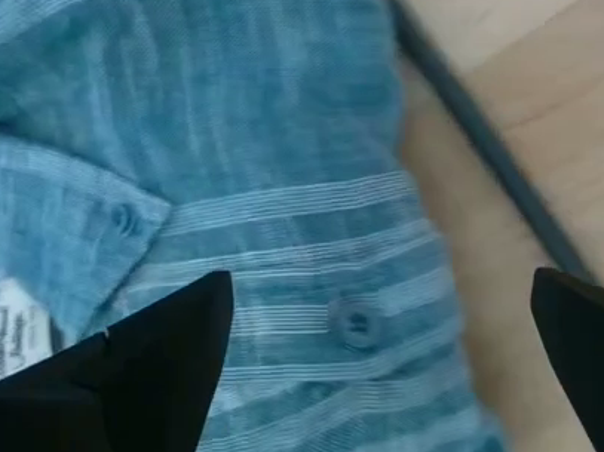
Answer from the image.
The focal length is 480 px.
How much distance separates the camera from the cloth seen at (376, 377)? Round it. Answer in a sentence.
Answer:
The depth of the cloth seen at (376, 377) is 0.13 m.
